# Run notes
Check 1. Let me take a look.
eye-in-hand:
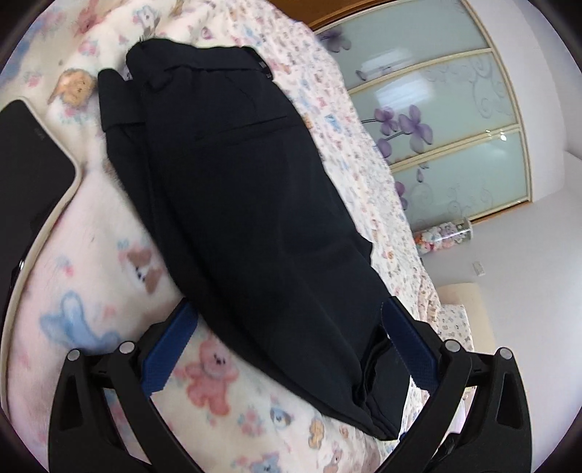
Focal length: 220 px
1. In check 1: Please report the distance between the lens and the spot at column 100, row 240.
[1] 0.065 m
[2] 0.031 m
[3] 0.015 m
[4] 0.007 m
[1] 0.065 m
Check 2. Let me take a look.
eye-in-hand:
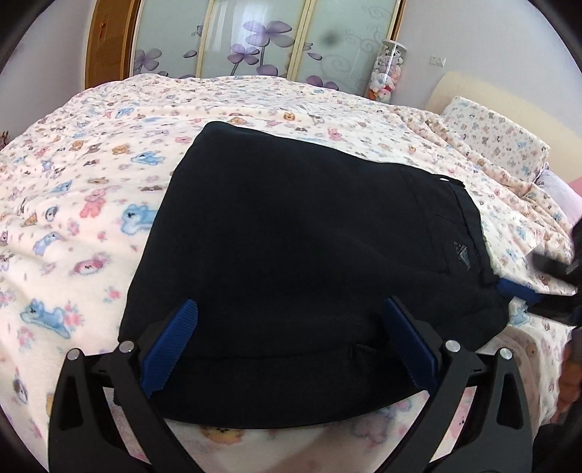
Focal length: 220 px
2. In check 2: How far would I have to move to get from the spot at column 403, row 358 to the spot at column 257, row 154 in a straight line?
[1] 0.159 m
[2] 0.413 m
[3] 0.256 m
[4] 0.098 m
[1] 0.159 m
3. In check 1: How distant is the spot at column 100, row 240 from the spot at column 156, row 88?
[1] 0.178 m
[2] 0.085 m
[2] 0.085 m
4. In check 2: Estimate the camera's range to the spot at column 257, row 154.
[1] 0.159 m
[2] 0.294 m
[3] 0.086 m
[1] 0.159 m
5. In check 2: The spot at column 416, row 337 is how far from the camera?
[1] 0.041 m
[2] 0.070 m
[2] 0.070 m
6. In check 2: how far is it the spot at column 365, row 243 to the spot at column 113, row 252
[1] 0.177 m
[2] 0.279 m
[1] 0.177 m
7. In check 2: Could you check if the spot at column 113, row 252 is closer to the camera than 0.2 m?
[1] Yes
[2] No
[1] Yes
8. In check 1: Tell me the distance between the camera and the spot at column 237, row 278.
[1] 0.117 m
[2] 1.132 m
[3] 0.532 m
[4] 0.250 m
[1] 0.117 m
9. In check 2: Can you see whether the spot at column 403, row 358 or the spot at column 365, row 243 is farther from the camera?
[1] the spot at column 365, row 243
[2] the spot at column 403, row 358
[1] the spot at column 365, row 243
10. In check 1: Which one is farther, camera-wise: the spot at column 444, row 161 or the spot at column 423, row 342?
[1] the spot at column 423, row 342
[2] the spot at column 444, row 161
[2] the spot at column 444, row 161
